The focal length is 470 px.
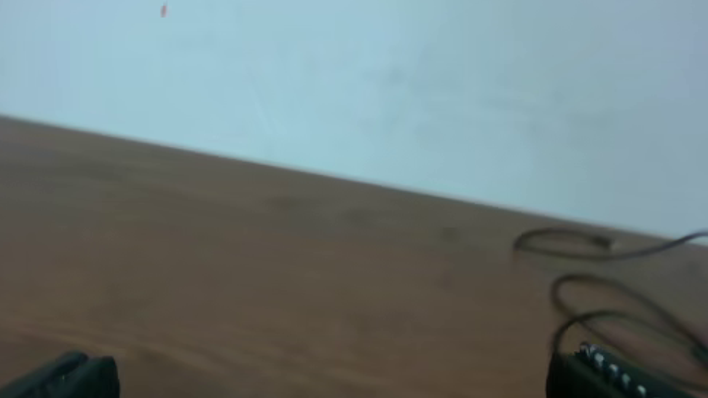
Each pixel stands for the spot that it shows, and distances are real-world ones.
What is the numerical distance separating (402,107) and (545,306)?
0.939 feet

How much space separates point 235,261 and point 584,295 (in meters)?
0.363

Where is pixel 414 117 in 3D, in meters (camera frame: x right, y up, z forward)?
(0.076, 0.103, 0.604)

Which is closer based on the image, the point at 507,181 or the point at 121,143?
the point at 121,143

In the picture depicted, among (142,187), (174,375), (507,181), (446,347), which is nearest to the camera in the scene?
(174,375)

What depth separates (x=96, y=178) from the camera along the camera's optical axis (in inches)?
19.94

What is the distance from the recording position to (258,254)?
1.461ft

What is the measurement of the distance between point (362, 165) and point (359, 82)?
109 mm

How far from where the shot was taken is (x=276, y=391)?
12.32 inches

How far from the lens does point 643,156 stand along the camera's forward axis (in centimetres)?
64.2

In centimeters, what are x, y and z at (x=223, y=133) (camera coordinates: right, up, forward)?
(-16.7, 8.4, 60.4)

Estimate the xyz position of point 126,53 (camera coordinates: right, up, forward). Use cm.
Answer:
(-27.1, 17.3, 55.5)

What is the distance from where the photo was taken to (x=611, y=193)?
0.665m

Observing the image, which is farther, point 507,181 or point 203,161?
point 507,181

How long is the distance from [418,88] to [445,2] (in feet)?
0.329

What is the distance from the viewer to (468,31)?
561 mm

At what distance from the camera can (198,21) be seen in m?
0.542

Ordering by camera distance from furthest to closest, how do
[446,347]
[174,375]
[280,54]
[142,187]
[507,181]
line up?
[507,181] > [280,54] > [142,187] > [446,347] > [174,375]

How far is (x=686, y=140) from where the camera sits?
63.3cm

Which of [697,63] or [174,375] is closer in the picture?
[174,375]

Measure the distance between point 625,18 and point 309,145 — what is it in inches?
15.89

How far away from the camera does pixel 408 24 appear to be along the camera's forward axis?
1.817ft

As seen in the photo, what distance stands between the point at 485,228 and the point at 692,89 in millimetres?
312
